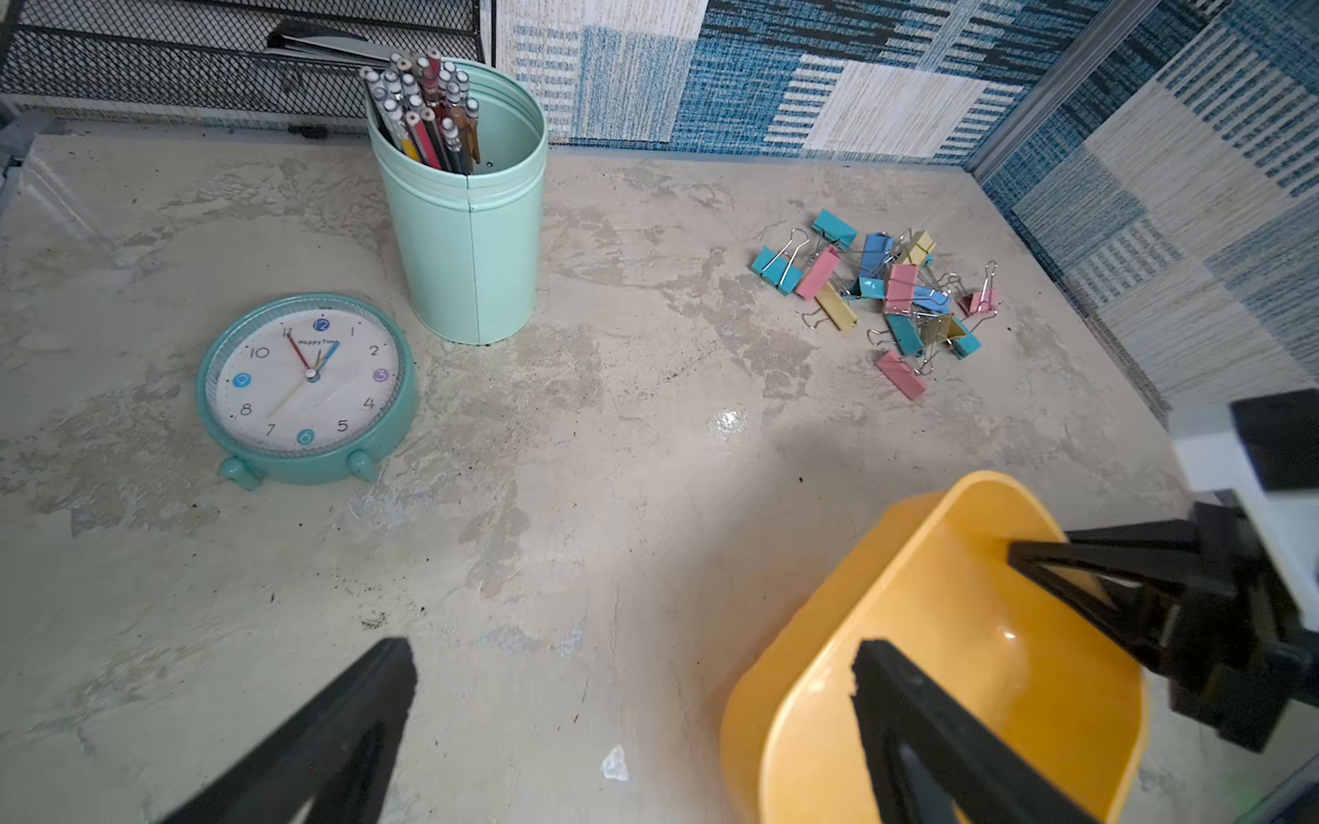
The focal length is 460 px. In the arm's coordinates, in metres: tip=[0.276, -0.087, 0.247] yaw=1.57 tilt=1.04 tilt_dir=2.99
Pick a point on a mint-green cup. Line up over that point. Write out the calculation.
Mint-green cup: pixel (464, 221)
Where the gripper would land: (549, 690)
Error right in the picture ≈ -0.081 m
Error up in the picture ≈ 0.226 m
Picture right, in the arm's axes = (cos(yaw), sin(yaw)) = (cos(1.57), sin(1.57)) = (0.001, 1.000)
Picture up, in the arm's axes = (-sin(yaw), cos(yaw)) = (-1.000, 0.001)
Move = error right · picture right + error up · picture up = -0.081 · (0.001, 1.000) + 0.226 · (-1.000, 0.001) = (-0.226, -0.081) m
Goal = tip + move = (0.276, -0.087) + (-0.226, -0.081) = (0.050, -0.168) m
Length of the move = √((-0.226)² + (-0.081)²) = 0.240 m
Lined up before moving (within 0.02 m)? 0.240 ≥ 0.02, so no
